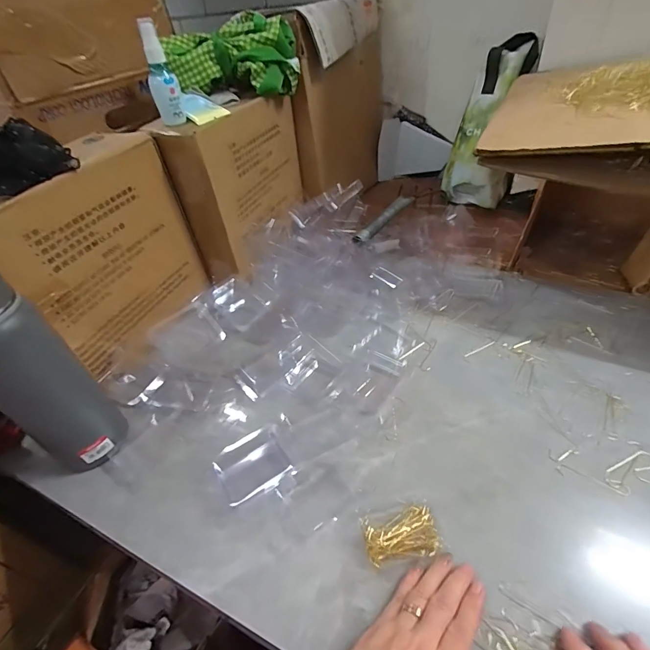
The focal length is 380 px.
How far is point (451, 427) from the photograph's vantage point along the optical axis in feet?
1.486

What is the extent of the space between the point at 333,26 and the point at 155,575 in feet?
3.357

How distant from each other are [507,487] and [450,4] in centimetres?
93.3

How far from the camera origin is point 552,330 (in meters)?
0.550

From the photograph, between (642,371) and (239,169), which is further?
(239,169)

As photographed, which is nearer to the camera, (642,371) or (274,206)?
(642,371)

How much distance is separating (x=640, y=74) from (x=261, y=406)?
2.200 ft

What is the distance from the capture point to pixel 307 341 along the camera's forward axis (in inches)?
22.10

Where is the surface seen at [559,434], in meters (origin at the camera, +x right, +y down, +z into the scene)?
(0.265, 0.124, 0.432)

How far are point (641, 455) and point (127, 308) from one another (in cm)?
66.3

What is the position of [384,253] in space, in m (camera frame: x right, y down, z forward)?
(0.104, -0.126, 0.670)

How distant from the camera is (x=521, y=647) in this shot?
0.304 meters

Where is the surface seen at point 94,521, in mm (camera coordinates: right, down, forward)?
(-247, 211, 414)

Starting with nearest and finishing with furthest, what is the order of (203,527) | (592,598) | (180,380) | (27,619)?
1. (592,598)
2. (203,527)
3. (180,380)
4. (27,619)

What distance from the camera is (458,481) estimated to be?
1.333 feet

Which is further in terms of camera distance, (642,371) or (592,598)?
(642,371)

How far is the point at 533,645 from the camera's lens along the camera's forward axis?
0.304 metres

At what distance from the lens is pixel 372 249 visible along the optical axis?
674 mm

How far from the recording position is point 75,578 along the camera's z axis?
0.667 metres

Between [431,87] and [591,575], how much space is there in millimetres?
989

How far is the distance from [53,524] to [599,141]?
94.3 centimetres

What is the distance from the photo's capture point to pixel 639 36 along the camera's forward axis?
729mm

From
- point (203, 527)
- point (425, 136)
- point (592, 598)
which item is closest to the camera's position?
point (592, 598)
